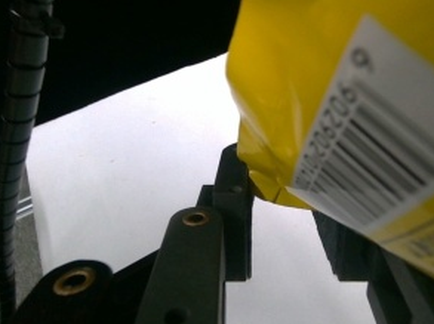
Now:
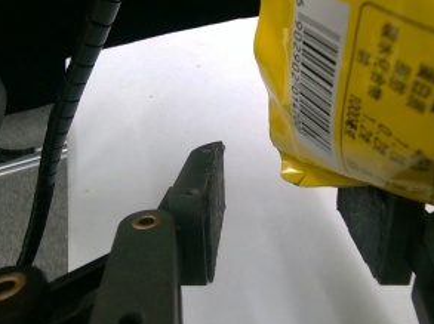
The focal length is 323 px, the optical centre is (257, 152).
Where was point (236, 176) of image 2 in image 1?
hidden
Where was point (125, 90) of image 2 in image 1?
[86, 159]
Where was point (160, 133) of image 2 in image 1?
[127, 198]
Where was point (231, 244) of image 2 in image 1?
hidden
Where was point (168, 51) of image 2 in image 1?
[122, 110]
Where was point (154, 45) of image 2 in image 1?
[108, 106]
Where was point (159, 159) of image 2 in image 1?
[130, 224]
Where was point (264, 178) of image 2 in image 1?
hidden
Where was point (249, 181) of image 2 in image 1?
hidden
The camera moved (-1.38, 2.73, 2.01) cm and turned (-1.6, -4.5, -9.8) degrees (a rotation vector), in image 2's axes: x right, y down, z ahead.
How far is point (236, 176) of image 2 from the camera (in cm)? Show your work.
Same point in image 1: hidden, so can't triangulate
Estimated depth ≈ 21.9 cm
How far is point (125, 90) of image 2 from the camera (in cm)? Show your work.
Same point in image 1: (86, 159)
Lens distortion: small
With the camera's turn undone = (86, 159) rotated by (1.6, 4.5, 9.8) degrees = (119, 124)
Shift in y = 124 - 90 = 34 px
Pixels from centre = 124 - 152 = -28 px
Depth = (focal length * move down - pixels from centre * move ahead) / shift = (323 * 2.73 - (-28) * 2.01) / 34 = (881.79 - (-56.28)) / 34 = 938.07 / 34 = 27.6 cm
